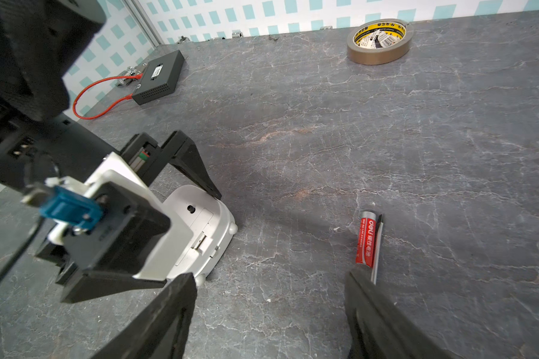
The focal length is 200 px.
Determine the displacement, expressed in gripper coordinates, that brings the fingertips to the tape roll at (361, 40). 16.5 cm right, then 12.7 cm up, then 36.4 cm forward.
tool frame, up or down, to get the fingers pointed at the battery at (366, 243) Down.
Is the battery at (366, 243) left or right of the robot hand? Right.
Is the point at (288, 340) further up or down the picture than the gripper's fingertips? Down.
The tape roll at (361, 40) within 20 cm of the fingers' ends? Nope.
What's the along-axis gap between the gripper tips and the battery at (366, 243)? About 7.8 cm.
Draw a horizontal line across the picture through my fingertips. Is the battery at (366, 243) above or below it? Above.
